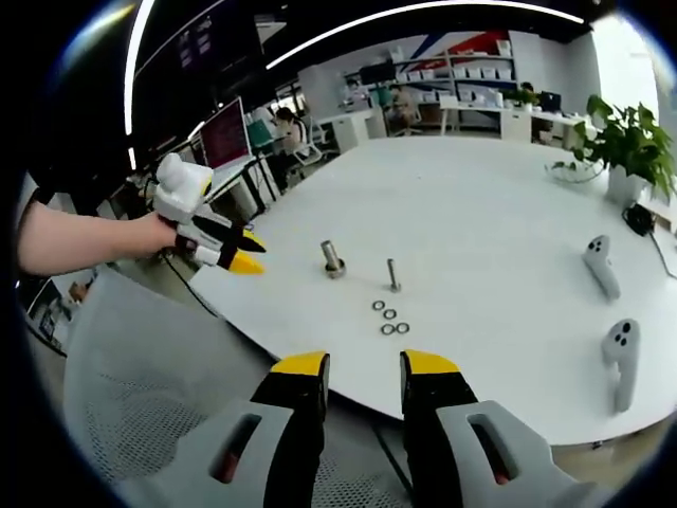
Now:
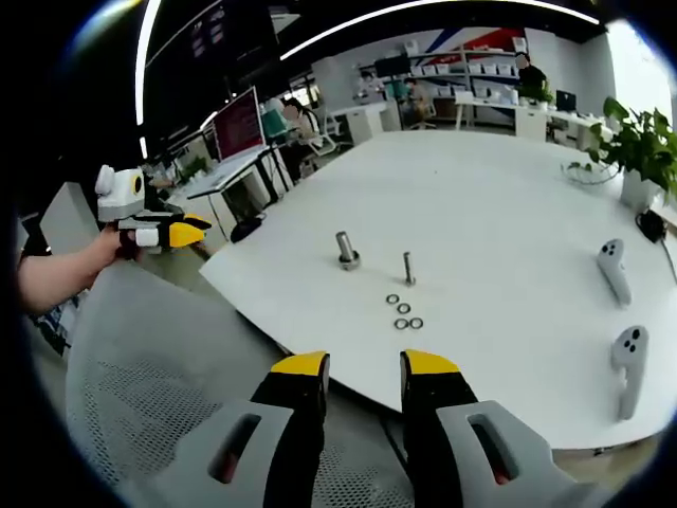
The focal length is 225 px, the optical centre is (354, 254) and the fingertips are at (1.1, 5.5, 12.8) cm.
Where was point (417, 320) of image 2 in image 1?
[403, 325]
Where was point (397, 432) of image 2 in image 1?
[390, 439]
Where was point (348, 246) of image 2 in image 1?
[333, 254]
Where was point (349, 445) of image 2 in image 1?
[345, 450]
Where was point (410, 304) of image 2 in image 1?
[396, 309]
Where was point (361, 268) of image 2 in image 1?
[347, 276]
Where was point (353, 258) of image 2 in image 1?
[339, 266]
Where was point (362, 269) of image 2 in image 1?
[348, 277]
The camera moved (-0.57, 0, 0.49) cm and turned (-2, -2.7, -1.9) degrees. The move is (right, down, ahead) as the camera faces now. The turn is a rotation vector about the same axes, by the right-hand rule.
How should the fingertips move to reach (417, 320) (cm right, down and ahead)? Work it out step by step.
Match in image 1: (403, 325)
Lens distortion: small
Corrected for the turn = (403, 325) rotated by (2, 2.7, 1.9) degrees = (411, 319)
Disparity in x = 411 − 417 = -6 px, too small to triangulate
Estimated depth ≈ 27.9 cm
Right of the camera ≈ 8.2 cm
Down from the camera ≈ 8.7 cm
Offset = (right, down, depth) − fingertips = (8.2, 8.7, 27.9) − (1.1, 5.5, 12.8) = (7.1, 3.2, 15.1) cm
Between the fingers? no
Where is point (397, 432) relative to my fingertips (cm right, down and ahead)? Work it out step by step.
Match in image 1: (390, 439)
Lens distortion: too large to triangulate
Estimated depth ≈ 17.8 cm
Right of the camera ≈ 4.4 cm
Down from the camera ≈ 18.7 cm
Offset = (right, down, depth) − fingertips = (4.4, 18.7, 17.8) − (1.1, 5.5, 12.8) = (3.3, 13.2, 5.0) cm
Between the fingers? no
